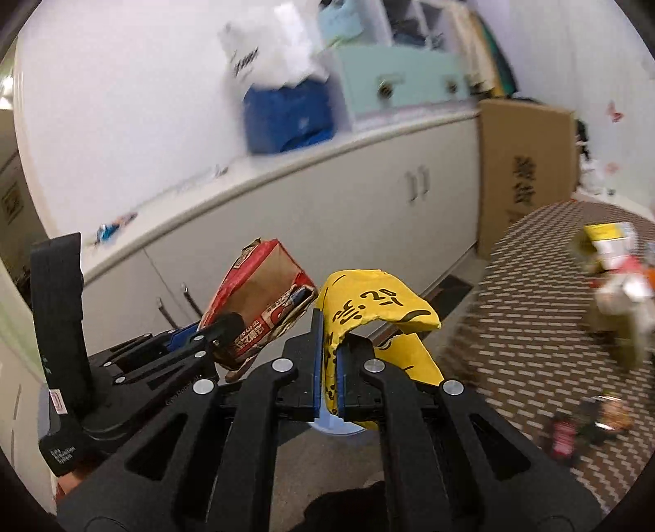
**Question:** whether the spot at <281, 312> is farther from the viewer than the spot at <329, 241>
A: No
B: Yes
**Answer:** A

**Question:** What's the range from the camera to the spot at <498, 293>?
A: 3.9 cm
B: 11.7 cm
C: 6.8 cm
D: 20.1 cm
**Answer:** D

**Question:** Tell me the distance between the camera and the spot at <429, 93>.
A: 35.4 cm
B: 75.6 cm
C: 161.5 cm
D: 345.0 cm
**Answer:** B

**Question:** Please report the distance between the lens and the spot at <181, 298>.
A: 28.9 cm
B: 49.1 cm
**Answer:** B

